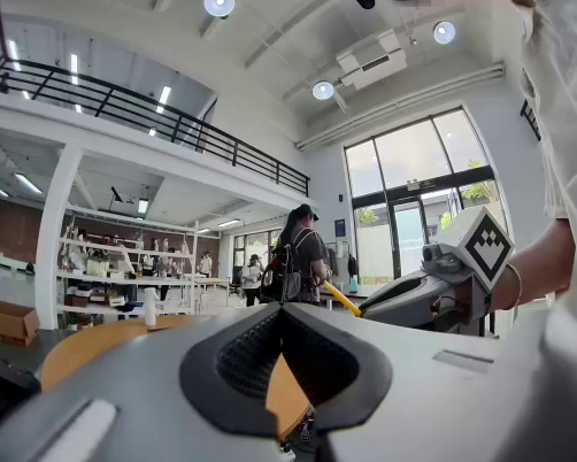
The point at (x=186, y=169) and the point at (x=178, y=192) differ in depth, and the closer of them is the point at (x=186, y=169).
As the crow flies, the point at (x=414, y=210) to the point at (x=244, y=107) is 4.8 meters.
The straight-line distance between the point at (x=186, y=169) and the point at (x=178, y=192) is 1.2 meters.
The distance of the point at (x=399, y=185) from the point at (x=284, y=107) is about 4.0 meters.
Comparing the point at (x=399, y=185) with the point at (x=284, y=107), the nearer to the camera is the point at (x=399, y=185).
Of the point at (x=244, y=107) and the point at (x=323, y=221), the one nearer the lens is the point at (x=244, y=107).
The camera's distance to the point at (x=414, y=210) comes out to 3.5 meters.
